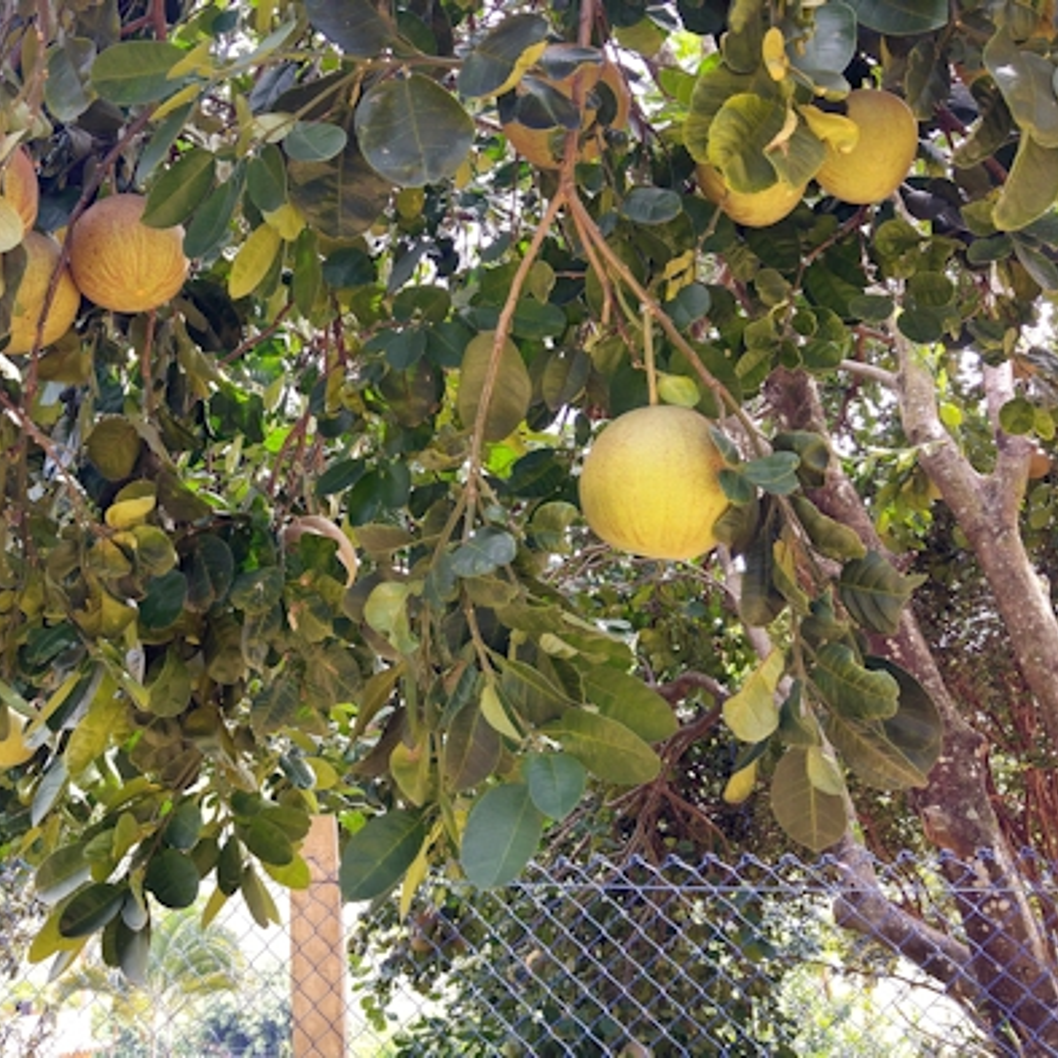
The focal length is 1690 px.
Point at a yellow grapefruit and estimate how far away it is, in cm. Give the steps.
Pixel: (653, 484)
Edges: (648, 409), (661, 557)
Size in pixels = √((661 − 648)² + (557 − 409)²) = 149 px
Physical size ≈ 13.7 cm
Distance from the camera = focal length × physical size / size in pixels = 1690 × 13.7 / 149 = 155.4 cm
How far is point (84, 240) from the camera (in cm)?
178.9
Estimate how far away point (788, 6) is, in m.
1.355
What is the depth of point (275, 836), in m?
1.857
